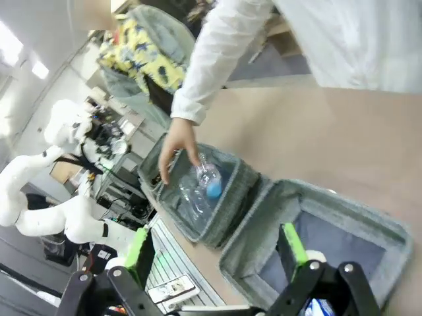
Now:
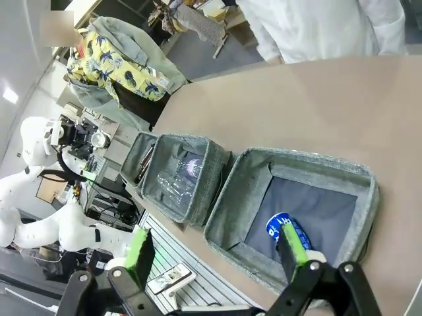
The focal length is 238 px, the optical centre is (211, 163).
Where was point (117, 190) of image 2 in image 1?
[132, 182]
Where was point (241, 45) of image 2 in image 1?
[278, 54]
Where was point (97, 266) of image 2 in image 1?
[99, 255]
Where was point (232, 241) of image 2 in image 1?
[246, 272]
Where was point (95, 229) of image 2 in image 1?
[104, 223]
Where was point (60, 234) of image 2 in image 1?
[67, 224]
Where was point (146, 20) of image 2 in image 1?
[186, 15]
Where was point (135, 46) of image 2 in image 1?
[173, 41]
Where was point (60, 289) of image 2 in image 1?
[59, 270]
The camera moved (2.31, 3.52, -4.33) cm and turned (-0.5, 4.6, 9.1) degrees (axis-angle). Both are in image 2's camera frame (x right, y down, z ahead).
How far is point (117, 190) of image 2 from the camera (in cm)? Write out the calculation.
Same point in image 1: (132, 182)
Lens distortion: too large to triangulate
Depth by eye ≈ 240.7 cm
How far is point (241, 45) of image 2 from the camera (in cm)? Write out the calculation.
Same point in image 1: (278, 54)
Lens distortion: too large to triangulate
Depth by eye ≈ 273.1 cm
